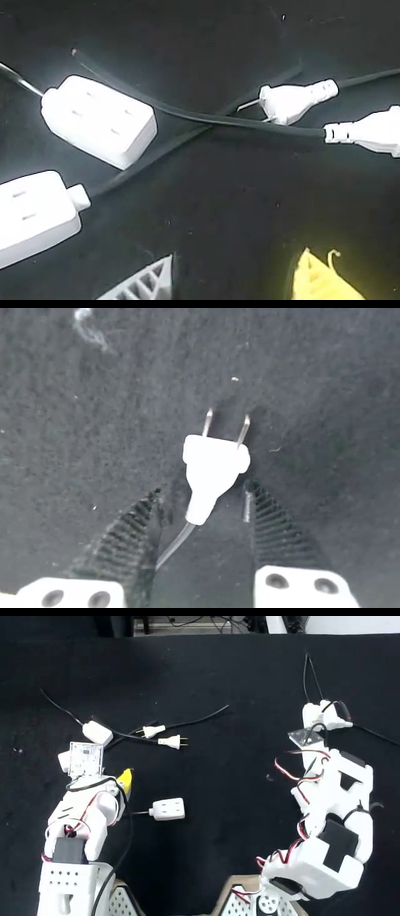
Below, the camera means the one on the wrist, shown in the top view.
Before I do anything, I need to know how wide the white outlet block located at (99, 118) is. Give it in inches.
1.3
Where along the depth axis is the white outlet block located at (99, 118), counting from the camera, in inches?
8.5
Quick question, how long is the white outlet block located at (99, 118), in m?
0.057
